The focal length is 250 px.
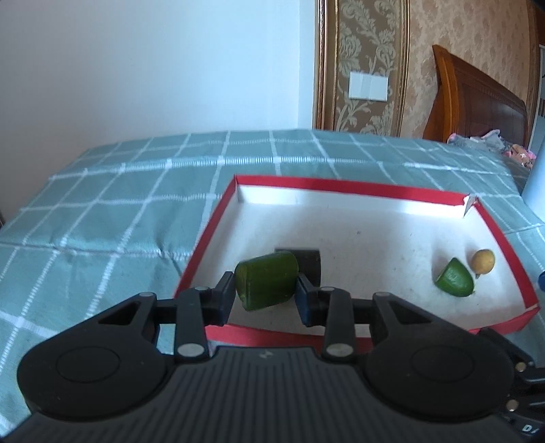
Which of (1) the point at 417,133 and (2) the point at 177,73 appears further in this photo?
(1) the point at 417,133

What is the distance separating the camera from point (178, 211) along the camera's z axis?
0.932 ft

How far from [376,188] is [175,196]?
9.69 inches

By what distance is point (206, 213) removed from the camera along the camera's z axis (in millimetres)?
279

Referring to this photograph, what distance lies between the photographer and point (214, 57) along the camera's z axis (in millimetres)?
618

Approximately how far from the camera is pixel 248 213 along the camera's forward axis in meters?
0.279

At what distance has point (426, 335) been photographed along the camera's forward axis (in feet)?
0.191

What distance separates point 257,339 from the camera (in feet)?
0.458

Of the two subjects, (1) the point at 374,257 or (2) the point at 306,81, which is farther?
(2) the point at 306,81

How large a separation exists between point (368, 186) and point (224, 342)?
219mm

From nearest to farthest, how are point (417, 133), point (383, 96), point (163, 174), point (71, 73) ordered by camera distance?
point (163, 174), point (71, 73), point (383, 96), point (417, 133)

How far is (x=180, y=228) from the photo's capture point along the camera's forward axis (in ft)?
0.844

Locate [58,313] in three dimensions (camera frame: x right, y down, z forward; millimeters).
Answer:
(-184, 86, 157)

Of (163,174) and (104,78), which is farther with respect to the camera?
(104,78)

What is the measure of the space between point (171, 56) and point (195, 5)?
17.0 centimetres

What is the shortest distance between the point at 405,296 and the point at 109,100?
80.7 cm

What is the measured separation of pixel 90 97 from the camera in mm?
554

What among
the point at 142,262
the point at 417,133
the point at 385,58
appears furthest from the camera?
the point at 417,133

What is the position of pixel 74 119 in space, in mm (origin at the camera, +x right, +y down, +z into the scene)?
(-577, -291, 565)

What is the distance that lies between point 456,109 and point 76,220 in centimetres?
126.8

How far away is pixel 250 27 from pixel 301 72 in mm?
214

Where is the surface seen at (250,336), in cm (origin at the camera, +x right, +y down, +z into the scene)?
(-0.9, 7.2, 13.9)

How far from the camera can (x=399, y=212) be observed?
0.273m
